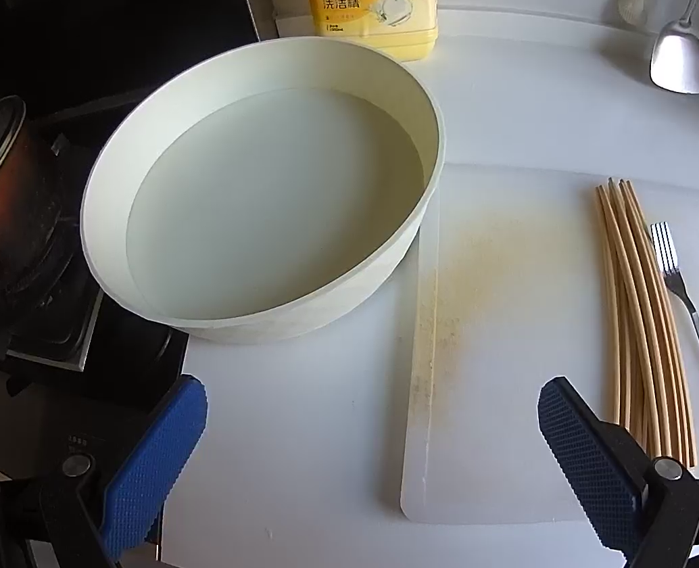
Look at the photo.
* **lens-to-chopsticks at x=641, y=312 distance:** 0.24 metres.
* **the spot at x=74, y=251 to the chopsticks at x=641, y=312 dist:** 0.45 metres.
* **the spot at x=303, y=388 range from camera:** 0.27 metres.
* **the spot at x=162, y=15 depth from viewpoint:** 0.37 metres.
